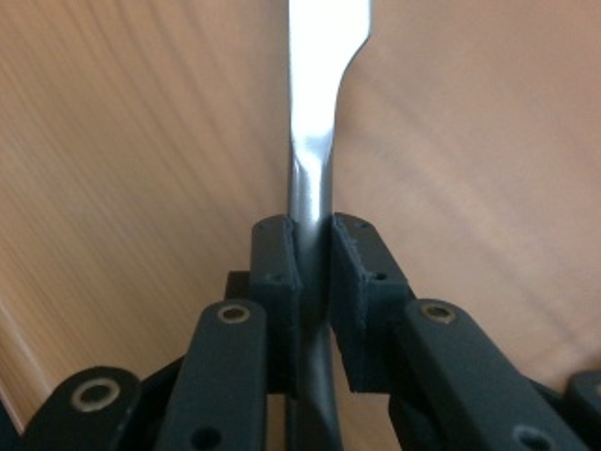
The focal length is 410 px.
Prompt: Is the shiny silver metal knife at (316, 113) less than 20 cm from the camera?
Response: Yes.

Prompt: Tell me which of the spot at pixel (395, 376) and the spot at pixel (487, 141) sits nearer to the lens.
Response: Checking the spot at pixel (395, 376) against the spot at pixel (487, 141), the one with less depth is the spot at pixel (395, 376).

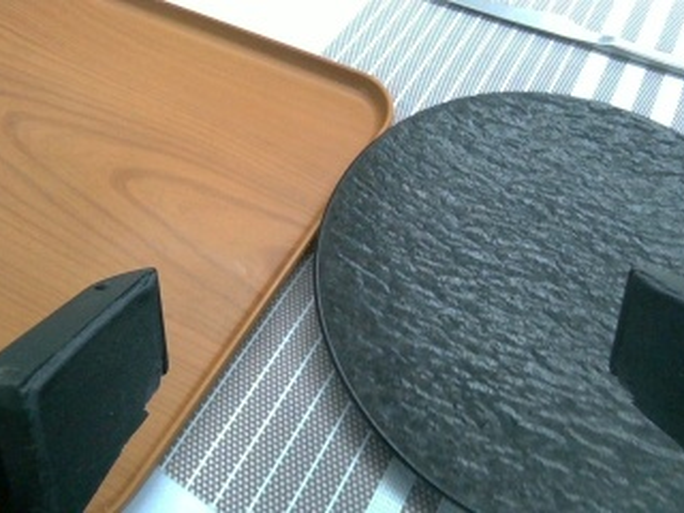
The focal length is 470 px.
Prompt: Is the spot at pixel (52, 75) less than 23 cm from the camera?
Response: No.

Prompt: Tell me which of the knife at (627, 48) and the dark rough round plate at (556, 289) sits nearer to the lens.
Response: Checking the knife at (627, 48) against the dark rough round plate at (556, 289), the one with less depth is the dark rough round plate.

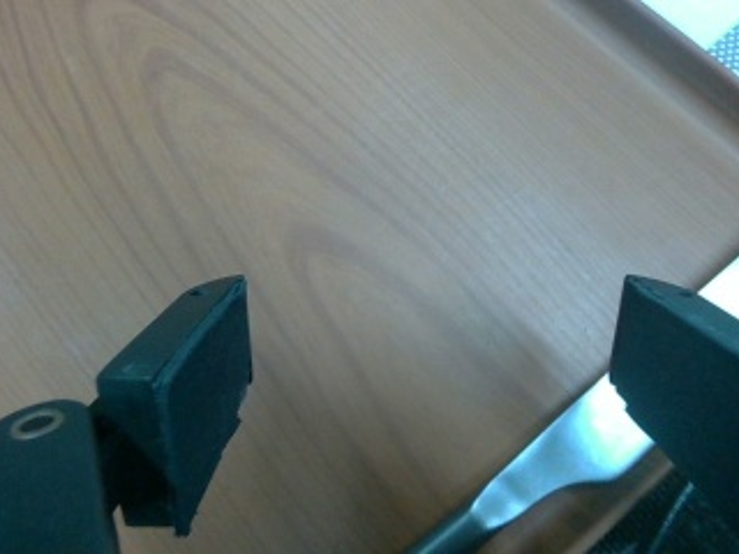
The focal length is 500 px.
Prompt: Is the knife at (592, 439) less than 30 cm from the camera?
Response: Yes.

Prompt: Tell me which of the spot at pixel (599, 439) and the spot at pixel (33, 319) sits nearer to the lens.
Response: Checking the spot at pixel (599, 439) against the spot at pixel (33, 319), the one with less depth is the spot at pixel (599, 439).

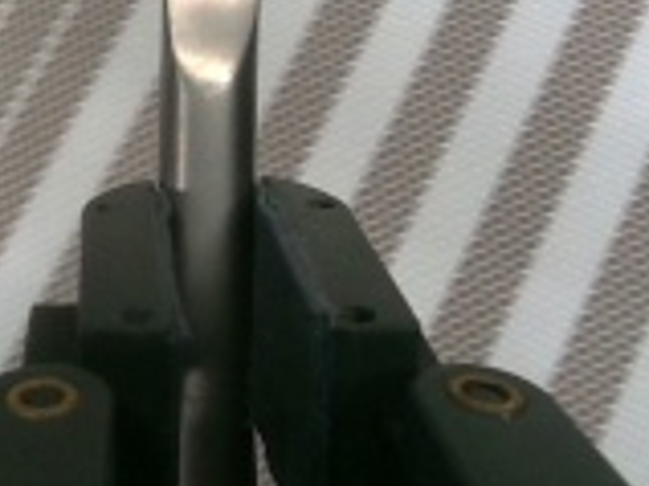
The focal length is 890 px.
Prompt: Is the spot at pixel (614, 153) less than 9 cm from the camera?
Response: No.

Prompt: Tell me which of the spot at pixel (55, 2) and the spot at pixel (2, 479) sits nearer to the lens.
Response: Checking the spot at pixel (55, 2) against the spot at pixel (2, 479), the one with less depth is the spot at pixel (2, 479).

